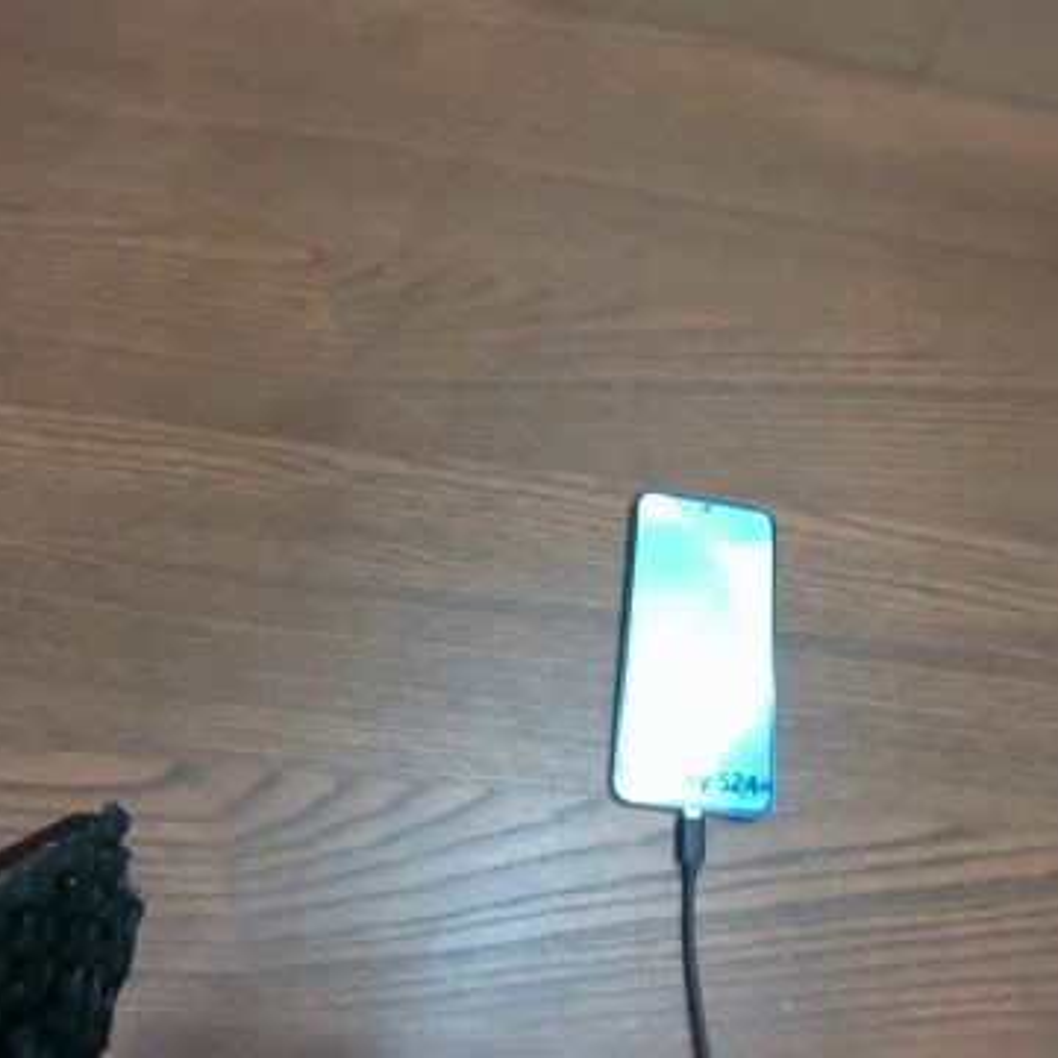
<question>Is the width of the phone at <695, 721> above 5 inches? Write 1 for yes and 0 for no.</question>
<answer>0</answer>
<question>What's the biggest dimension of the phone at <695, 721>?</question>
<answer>roughly 6.1 inches</answer>
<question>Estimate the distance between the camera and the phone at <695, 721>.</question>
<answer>roughly 17.8 inches</answer>
